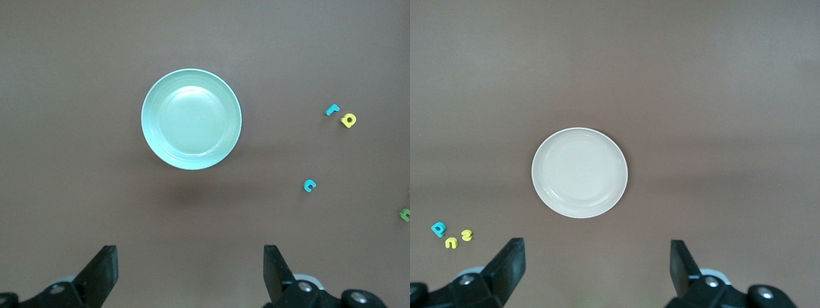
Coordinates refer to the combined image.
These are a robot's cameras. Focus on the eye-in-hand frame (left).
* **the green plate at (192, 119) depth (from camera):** 507mm.
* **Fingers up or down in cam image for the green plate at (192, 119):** Up.
